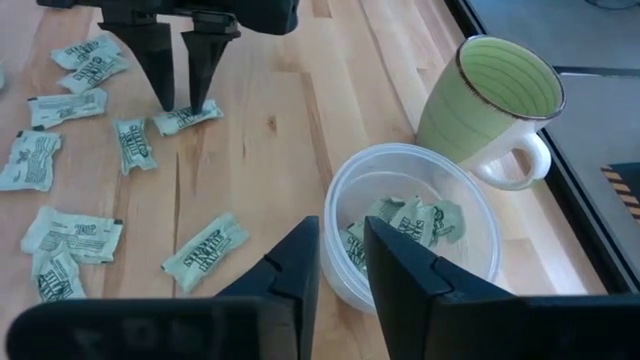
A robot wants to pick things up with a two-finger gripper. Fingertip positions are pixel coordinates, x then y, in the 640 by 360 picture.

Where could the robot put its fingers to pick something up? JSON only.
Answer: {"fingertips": [[186, 227], [230, 273]]}

